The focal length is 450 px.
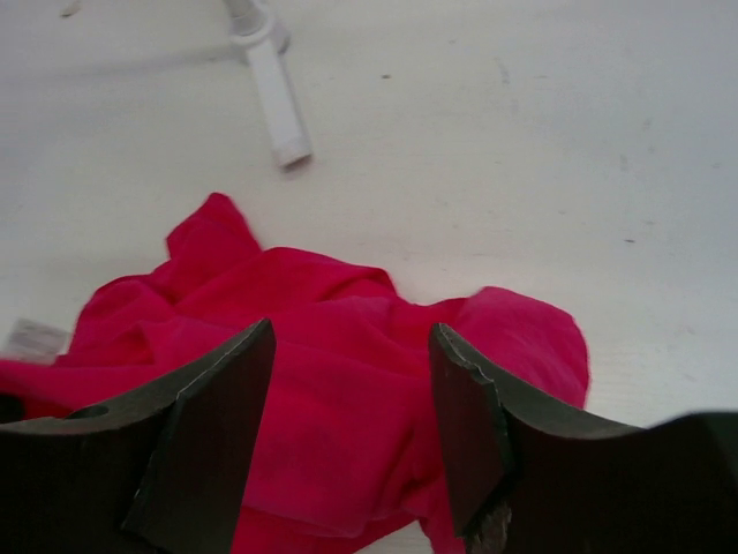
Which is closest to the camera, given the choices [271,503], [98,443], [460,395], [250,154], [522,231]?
[98,443]

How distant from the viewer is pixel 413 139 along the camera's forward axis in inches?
15.97

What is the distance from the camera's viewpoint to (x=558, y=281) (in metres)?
0.330

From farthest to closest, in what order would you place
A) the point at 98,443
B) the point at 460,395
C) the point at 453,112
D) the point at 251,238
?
the point at 453,112, the point at 251,238, the point at 460,395, the point at 98,443

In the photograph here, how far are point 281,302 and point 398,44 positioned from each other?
11.69 inches

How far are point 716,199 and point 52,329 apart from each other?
563 mm

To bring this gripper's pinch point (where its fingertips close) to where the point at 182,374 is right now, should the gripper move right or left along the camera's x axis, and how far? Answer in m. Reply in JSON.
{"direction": "left", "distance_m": 0.035}

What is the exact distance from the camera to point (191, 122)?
0.475m

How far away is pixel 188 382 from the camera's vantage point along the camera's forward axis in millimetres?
93

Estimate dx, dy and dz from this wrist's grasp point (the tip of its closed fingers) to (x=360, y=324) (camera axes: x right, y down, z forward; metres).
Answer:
(0.001, 0.007, 0.116)

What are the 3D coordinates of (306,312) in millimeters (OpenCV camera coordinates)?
(-38, 17, 272)

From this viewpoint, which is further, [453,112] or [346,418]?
[453,112]

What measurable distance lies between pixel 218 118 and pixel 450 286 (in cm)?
30.6

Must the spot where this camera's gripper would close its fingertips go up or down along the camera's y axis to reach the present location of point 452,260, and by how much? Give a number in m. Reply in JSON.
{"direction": "up", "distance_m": 0.035}

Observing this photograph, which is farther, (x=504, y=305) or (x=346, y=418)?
(x=504, y=305)

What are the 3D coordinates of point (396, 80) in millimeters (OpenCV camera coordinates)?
(26, -198, 437)

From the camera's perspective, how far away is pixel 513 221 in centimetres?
35.5

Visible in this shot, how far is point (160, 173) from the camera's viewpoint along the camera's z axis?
1.499ft

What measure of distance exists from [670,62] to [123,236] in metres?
0.518

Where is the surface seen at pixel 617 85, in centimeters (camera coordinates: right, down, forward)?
(21.2, -16.9, 38.2)

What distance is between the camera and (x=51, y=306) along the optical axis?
1.384ft

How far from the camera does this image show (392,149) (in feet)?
1.333

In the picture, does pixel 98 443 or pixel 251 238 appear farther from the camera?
pixel 251 238

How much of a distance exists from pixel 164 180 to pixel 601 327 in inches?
16.35

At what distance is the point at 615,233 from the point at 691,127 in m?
0.114

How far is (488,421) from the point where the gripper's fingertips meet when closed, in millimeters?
72

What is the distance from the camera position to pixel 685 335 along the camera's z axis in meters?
0.298
